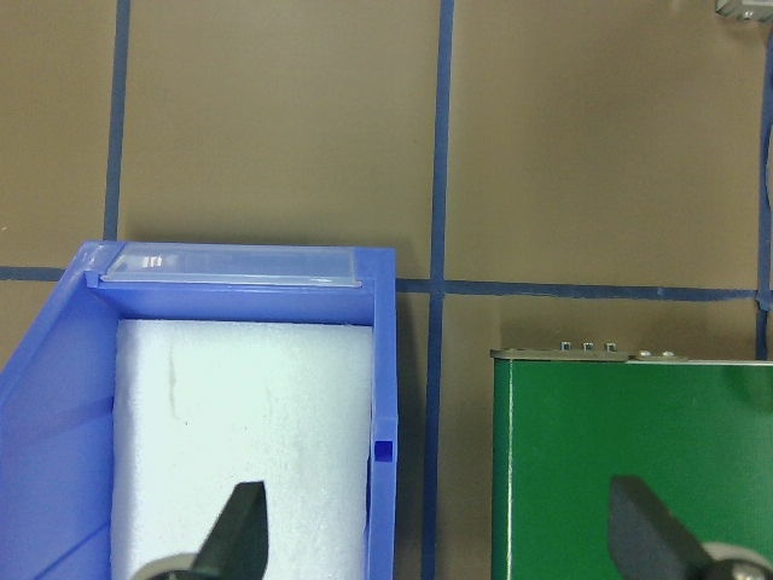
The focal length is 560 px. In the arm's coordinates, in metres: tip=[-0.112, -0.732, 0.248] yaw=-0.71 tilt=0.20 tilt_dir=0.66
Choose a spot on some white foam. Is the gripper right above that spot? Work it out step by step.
White foam: pixel (224, 404)
Where the gripper would land: (397, 398)
Error right in the picture ≈ -0.118 m
Error up in the picture ≈ 0.003 m
Picture right, in the arm's axes = (cos(yaw), sin(yaw)) = (cos(-0.71), sin(-0.71)) = (0.758, -0.652)
Picture up, in the arm's axes = (-sin(yaw), cos(yaw)) = (0.652, 0.758)
Move = error right · picture right + error up · picture up = -0.118 · (0.758, -0.652) + 0.003 · (0.652, 0.758) = (-0.087, 0.079) m
New position = tip + move = (-0.112, -0.732) + (-0.087, 0.079) = (-0.199, -0.653) m
Distance to move = √((-0.087)² + 0.079²) = 0.118 m
Lined up (within 0.02 m)? 0.118 ≥ 0.02, so no
